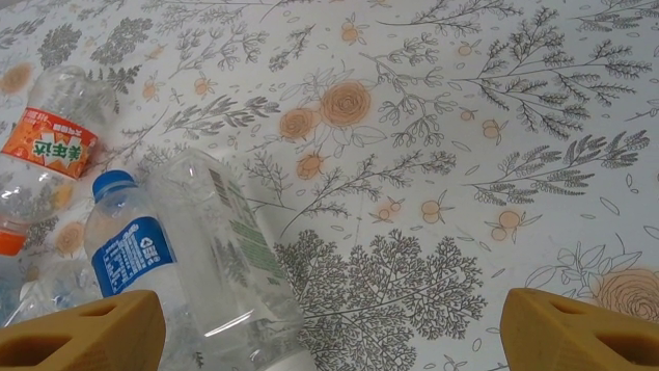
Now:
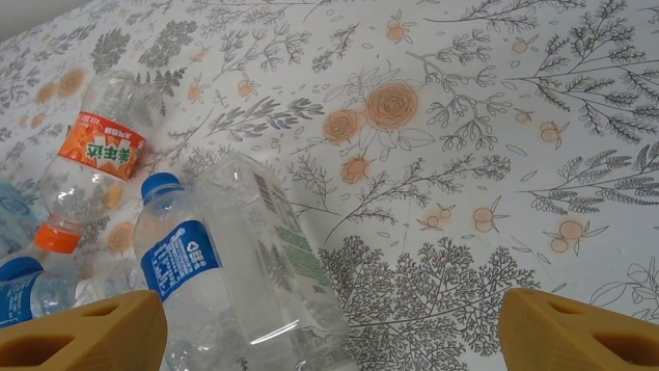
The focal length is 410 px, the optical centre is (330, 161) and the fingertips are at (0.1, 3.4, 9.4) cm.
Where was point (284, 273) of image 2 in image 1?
[240, 268]
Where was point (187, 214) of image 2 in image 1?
[141, 211]
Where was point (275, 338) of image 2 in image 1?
[229, 329]
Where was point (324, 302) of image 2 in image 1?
[279, 295]
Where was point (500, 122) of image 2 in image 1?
[446, 120]
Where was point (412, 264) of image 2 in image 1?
[364, 255]
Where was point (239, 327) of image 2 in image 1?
[193, 321]
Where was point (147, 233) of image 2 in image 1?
[99, 231]
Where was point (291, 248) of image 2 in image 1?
[246, 242]
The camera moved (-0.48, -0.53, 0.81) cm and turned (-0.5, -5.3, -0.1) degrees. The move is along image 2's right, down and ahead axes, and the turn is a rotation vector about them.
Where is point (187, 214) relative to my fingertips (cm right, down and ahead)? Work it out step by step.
Match in image 1: (141, 211)
Lens distortion: small
Corrected for the turn = (141, 211) rotated by (0.5, 5.3, 0.1) degrees = (185, 205)
Disparity in y = 205 - 214 = -9 px, too small to triangulate
Depth ≈ 27.1 cm
Right of the camera = (x - centre x) · depth / focal length = (187 - 330) · 27.1 / 410 = -9.5 cm
Down from the camera = (y - centre y) · depth / focal length = (214 - 161) · 27.1 / 410 = 3.5 cm
From the fingertips = (right, down, depth) - fingertips = (-9.5, 3.5, 27.1) - (0.1, 3.4, 9.4) = (-9.6, 0.1, 17.7) cm
Between the fingers? no
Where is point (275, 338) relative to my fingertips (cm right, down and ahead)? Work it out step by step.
Match in image 1: (229, 329)
Lens distortion: small
Corrected for the turn = (229, 329) rotated by (0.5, 5.3, 0.1) degrees = (268, 322)
Disparity in y = 322 - 338 = -16 px
Pixels from centre = 322 - 161 = 161 px
Depth = (focal length · move down - pixels from centre · move ahead) / disparity = (410 · (-0.53) - 161 · 0.81) / (-16) = (-217.3 - 130.41) / (-16) = -347.71 / (-16) = 21.7 cm
Right of the camera = (x - centre x) · depth / focal length = (275 - 330) · 21.7 / 410 = -2.9 cm
Down from the camera = (y - centre y) · depth / focal length = (338 - 161) · 21.7 / 410 = 9.4 cm
From the fingertips = (right, down, depth) - fingertips = (-2.9, 9.4, 21.7) - (0.1, 3.4, 9.4) = (-3.0, 6.0, 12.3) cm
Between the fingers? no
